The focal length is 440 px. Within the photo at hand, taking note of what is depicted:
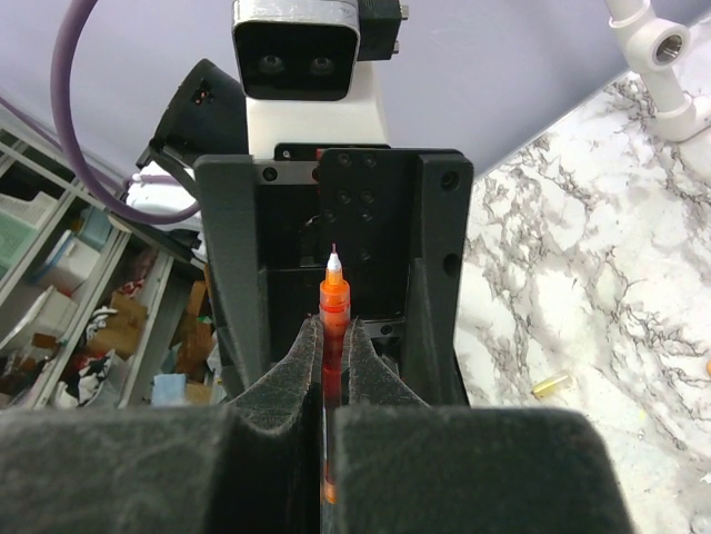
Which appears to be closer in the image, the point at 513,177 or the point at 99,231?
the point at 513,177

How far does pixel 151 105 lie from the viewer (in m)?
0.61

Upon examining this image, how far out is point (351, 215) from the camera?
177 mm

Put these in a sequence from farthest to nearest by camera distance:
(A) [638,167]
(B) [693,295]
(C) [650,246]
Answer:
(A) [638,167]
(C) [650,246]
(B) [693,295]

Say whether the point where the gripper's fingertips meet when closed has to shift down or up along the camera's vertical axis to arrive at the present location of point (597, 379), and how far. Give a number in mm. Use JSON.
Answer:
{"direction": "down", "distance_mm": 88}

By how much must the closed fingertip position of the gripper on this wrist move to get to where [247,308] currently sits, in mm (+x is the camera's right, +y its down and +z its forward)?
(-33, -6, 4)

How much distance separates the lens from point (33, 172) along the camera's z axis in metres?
2.12

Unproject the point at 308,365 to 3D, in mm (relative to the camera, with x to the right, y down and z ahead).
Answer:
(-12, 22, 100)

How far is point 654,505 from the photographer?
34.4cm

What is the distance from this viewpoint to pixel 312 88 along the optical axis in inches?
6.59

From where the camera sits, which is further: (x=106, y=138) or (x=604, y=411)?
(x=106, y=138)

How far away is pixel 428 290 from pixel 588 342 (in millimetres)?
361

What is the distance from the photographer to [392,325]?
0.653 ft

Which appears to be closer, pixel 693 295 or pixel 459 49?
pixel 693 295

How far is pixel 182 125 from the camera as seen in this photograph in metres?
0.23

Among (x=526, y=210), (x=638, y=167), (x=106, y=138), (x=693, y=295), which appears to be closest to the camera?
(x=693, y=295)

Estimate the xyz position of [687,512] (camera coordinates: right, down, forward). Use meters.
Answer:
(0.251, 0.185, 0.329)

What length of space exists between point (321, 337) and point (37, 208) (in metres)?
2.48

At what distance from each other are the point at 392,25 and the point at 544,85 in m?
0.61

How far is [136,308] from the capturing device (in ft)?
7.53

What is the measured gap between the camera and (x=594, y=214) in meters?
0.52

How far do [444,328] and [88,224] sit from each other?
251.0 centimetres

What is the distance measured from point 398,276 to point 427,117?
1.812 feet

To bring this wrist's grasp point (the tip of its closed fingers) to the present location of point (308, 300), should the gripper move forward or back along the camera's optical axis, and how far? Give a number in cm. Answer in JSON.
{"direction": "forward", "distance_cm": 3.4}

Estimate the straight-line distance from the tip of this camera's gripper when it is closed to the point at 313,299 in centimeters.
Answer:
3.8

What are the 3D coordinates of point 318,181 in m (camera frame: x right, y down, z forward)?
(-0.016, -0.035, 0.173)

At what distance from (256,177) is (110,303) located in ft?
7.88
